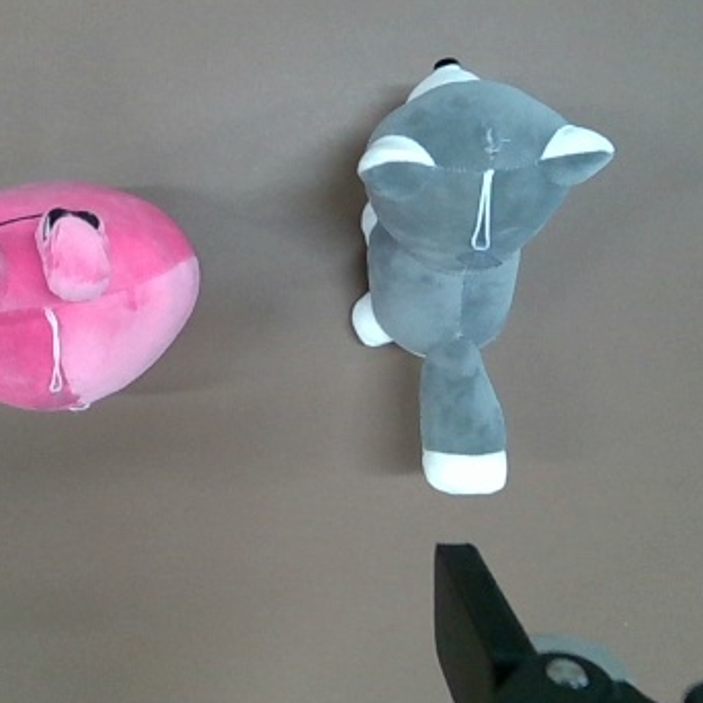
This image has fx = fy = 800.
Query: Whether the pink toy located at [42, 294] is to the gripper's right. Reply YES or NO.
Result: NO
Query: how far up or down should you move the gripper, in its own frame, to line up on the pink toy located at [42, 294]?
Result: up: 1.5 cm
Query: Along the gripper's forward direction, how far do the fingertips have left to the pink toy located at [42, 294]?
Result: 28.0 cm
